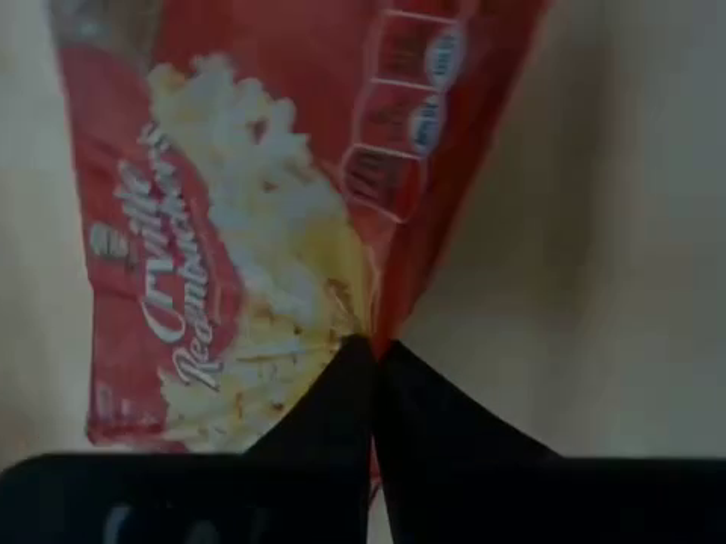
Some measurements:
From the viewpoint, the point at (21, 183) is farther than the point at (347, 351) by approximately 2 in.
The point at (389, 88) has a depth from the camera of 4 in.
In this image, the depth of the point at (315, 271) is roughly 4 in.
